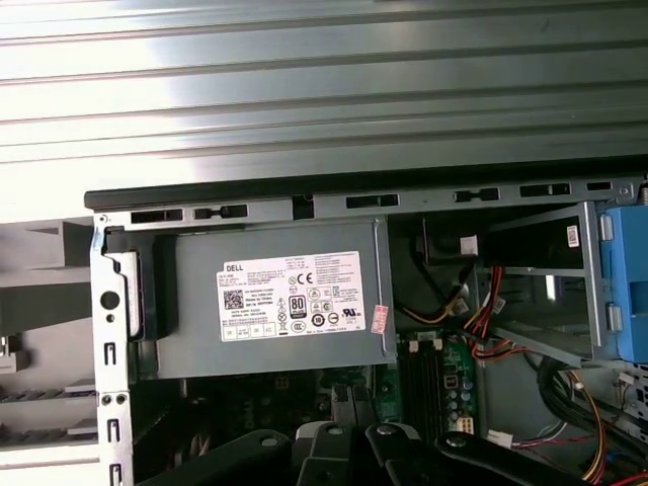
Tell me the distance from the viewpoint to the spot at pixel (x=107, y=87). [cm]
38.1 centimeters
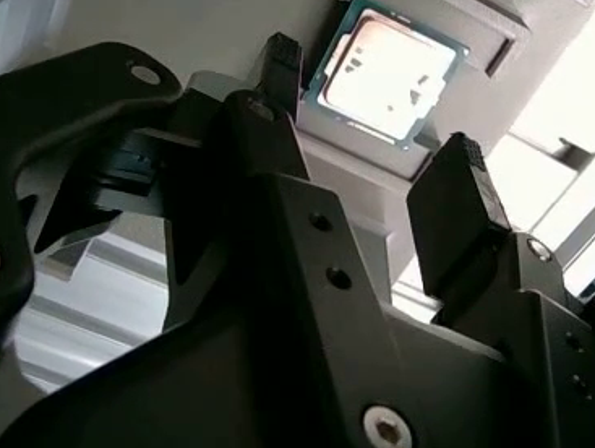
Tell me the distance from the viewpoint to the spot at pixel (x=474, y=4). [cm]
17.5 centimeters
